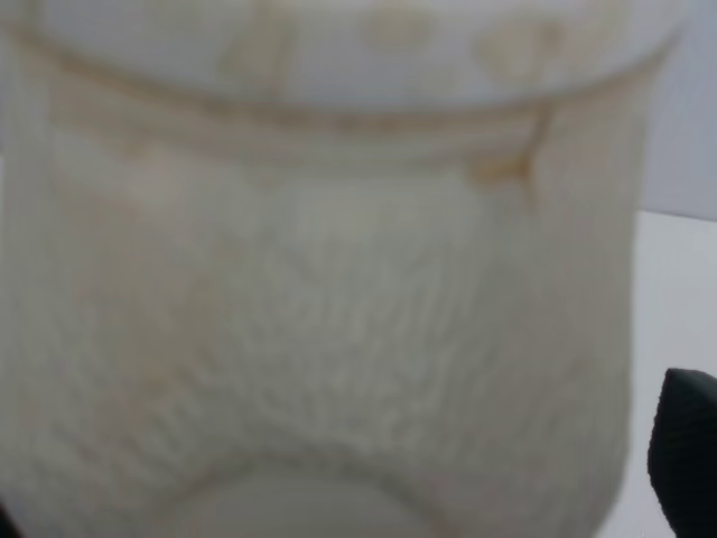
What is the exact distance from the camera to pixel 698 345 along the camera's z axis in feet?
0.629

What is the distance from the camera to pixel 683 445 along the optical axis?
11.2 centimetres

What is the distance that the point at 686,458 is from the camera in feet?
0.365
